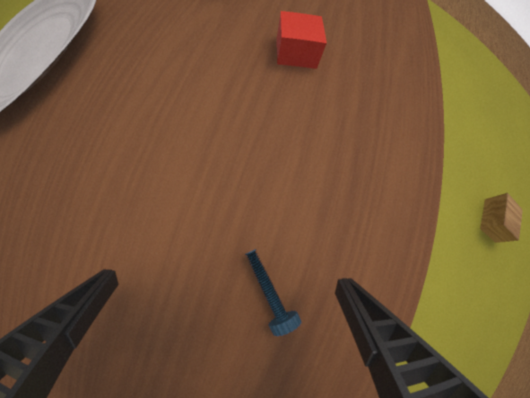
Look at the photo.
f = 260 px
Input: What left-right shift would put the TCP in line with the plate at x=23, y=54? No need to be exact.
Output: Something like 8 inches to the left.
Input: What left-right shift would put the TCP in line with the block at x=501, y=218? No need to be exact.
Output: Something like 7 inches to the right.
Input: What left-right shift would put the TCP in line with the bolt? No need to be exact.
Output: Something like 1 inch to the right.
Input: What left-right shift would put the TCP in line with the spot at x=437, y=114? No need to be exact.
Output: Something like 6 inches to the right.
Input: What left-right shift would put the TCP in line with the spot at x=378, y=29? No need to be exact.
Output: Something like 4 inches to the right.
